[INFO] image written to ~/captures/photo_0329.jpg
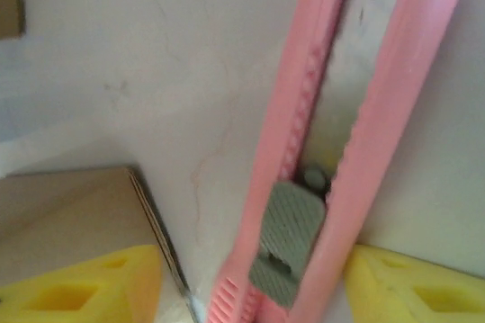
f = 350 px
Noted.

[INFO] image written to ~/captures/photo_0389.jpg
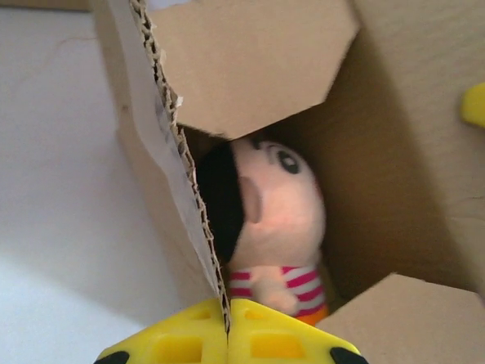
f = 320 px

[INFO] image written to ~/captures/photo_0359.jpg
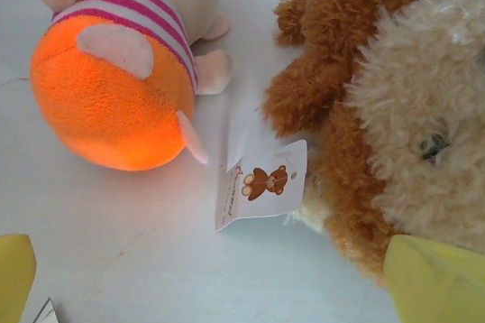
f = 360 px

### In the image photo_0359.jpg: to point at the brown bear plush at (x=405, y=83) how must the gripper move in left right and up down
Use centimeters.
right: 5.4, up: 4.0

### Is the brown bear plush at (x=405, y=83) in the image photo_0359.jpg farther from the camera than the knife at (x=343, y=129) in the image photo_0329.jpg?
Yes

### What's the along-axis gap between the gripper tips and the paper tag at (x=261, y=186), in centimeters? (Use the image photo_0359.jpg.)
5.1

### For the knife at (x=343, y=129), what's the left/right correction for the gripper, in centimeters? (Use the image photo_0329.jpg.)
right: 1.9

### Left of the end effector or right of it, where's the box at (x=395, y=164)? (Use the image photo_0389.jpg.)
right

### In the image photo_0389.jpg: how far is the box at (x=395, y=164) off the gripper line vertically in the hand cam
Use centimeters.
up: 0.9

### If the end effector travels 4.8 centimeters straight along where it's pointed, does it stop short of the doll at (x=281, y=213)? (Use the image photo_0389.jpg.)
Yes

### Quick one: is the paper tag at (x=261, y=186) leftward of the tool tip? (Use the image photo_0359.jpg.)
No

